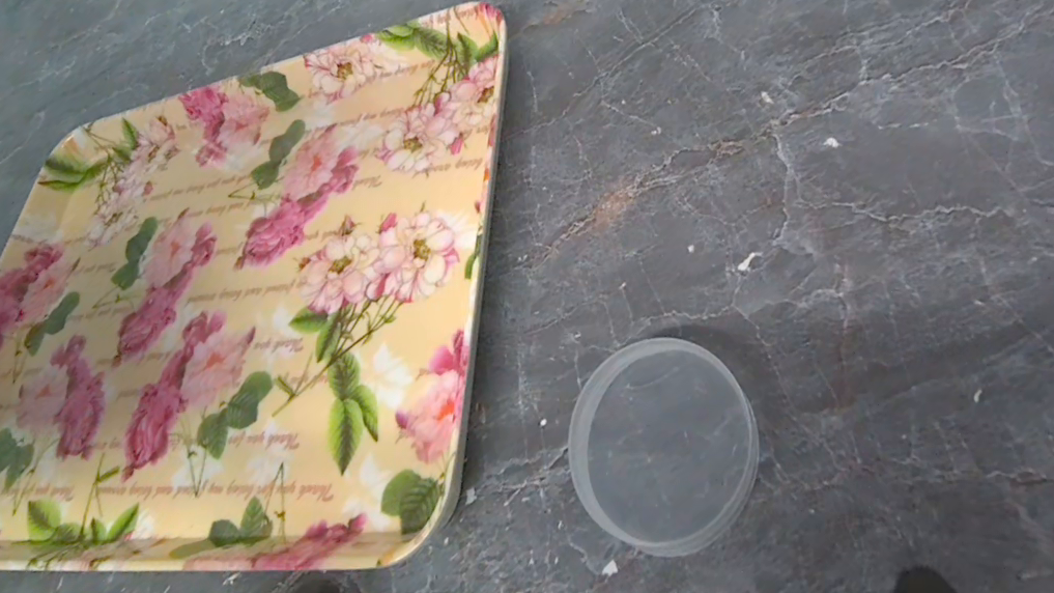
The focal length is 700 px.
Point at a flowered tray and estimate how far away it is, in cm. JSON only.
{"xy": [201, 403], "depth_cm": 28.0}
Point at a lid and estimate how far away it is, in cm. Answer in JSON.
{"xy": [663, 425], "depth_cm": 20.6}
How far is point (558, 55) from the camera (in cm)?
29.5
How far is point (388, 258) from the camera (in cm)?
27.5
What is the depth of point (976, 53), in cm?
22.4
